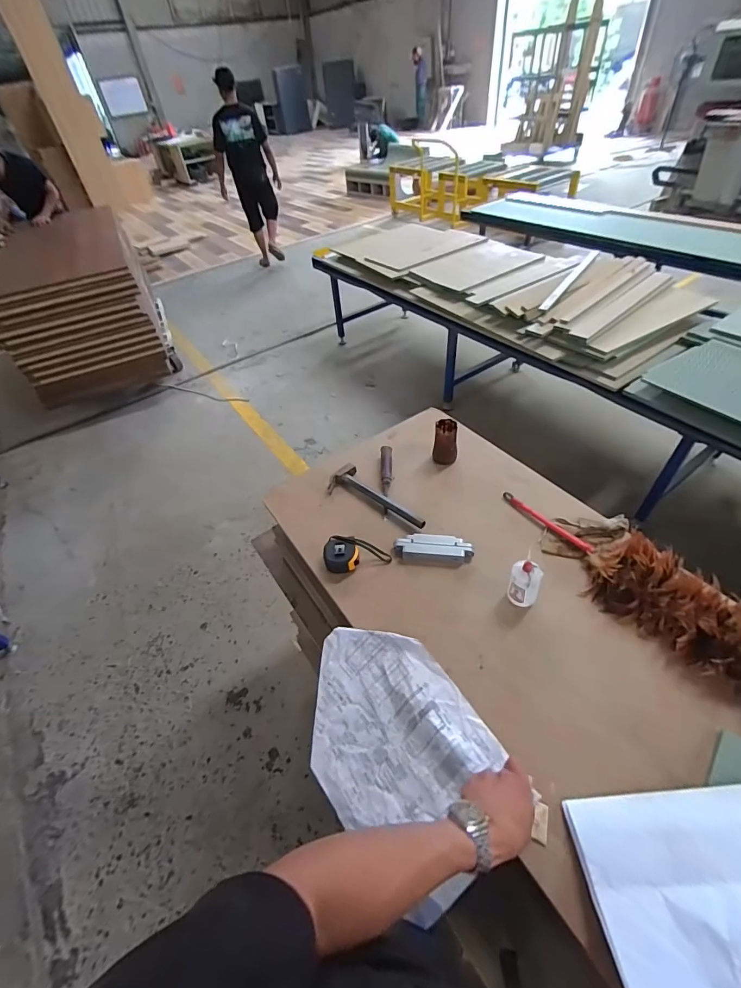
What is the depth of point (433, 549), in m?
0.887
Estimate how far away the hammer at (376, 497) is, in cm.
101.0
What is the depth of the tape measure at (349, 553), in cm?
89.0
